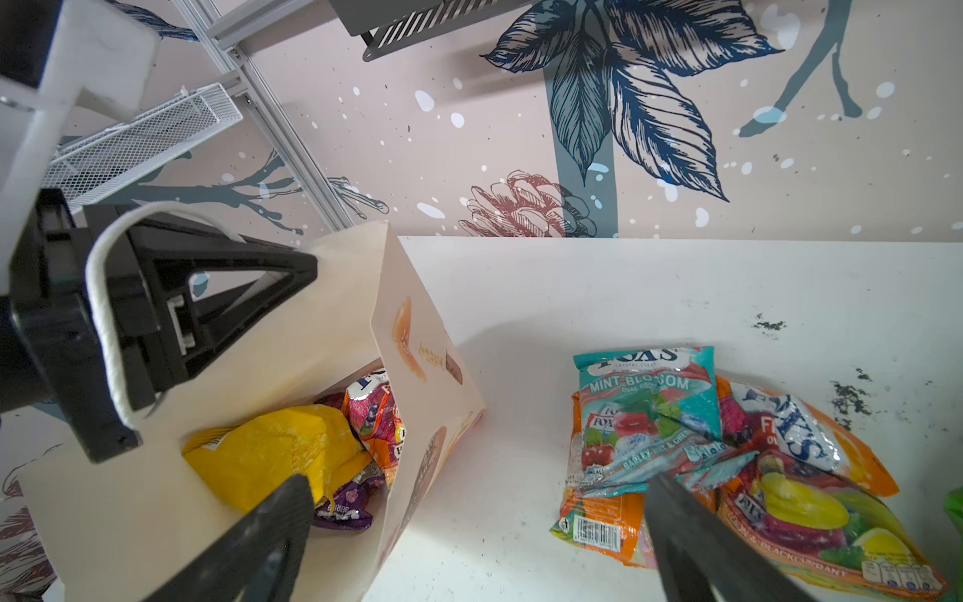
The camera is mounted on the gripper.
> Tell me if the fruit packet seen at column 647, row 402 is on the left or right side of the fingertips as seen in the image.
right
> For the yellow packet seen at column 242, row 458 to end up at the fruit packet seen at column 647, row 402, does it shift right or left?
right
> If the fruit-candy packet seen at column 810, row 521 were picked up and set down at the yellow packet seen at column 242, row 458, which way would it have moved across the image: left or right?
left
